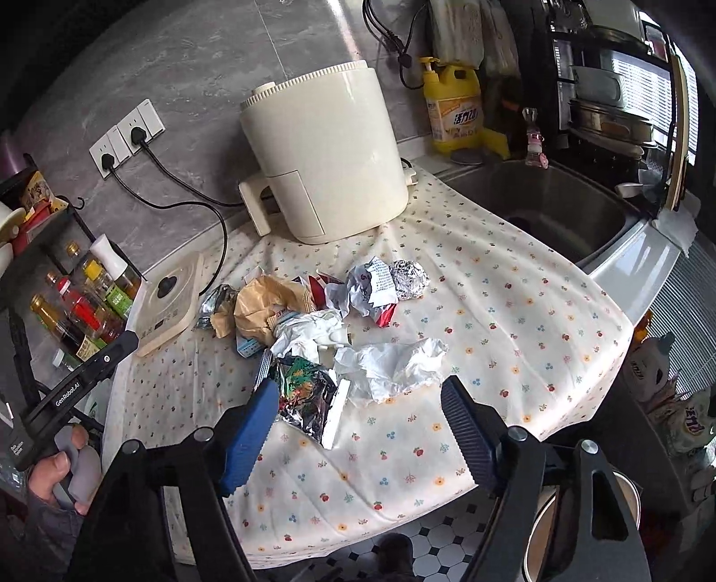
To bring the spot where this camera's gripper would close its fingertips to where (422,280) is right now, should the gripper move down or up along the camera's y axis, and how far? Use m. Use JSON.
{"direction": "up", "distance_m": 0.066}

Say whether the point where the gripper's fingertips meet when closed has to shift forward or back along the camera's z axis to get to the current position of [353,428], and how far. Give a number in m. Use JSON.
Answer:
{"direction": "forward", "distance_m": 0.101}

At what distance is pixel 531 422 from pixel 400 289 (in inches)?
7.63

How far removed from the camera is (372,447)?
21.3 cm

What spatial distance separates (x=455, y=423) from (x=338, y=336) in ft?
0.625

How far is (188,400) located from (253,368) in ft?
0.377

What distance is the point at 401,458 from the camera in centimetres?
20.1

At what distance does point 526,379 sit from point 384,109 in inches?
14.76

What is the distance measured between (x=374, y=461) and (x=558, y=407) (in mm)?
169

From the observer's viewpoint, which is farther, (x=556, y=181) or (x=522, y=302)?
(x=556, y=181)

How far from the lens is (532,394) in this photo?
0.198 meters

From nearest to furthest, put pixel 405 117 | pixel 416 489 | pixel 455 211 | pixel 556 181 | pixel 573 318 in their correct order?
pixel 416 489
pixel 573 318
pixel 455 211
pixel 556 181
pixel 405 117

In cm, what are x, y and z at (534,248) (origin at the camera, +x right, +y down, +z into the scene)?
(22.3, -7.4, 29.0)

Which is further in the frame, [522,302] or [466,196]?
[466,196]

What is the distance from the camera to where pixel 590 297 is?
0.225 meters

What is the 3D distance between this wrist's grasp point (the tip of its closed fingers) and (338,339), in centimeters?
15.1

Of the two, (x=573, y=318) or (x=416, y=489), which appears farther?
(x=573, y=318)

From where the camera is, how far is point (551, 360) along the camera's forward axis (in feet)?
0.685

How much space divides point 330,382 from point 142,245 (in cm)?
58.5

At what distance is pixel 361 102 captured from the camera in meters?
0.278

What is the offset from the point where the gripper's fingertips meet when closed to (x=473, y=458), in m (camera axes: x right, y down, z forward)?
(0.038, 0.015, -0.052)

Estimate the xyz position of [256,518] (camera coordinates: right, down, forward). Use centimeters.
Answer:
(-9.4, 19.7, 18.8)

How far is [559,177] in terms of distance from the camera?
0.425 m

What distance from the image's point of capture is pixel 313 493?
197 mm

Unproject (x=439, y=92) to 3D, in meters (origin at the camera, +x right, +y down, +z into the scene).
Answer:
(0.176, -0.458, 0.436)

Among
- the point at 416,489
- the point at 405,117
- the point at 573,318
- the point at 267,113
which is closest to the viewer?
the point at 416,489

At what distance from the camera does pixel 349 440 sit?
0.224 metres
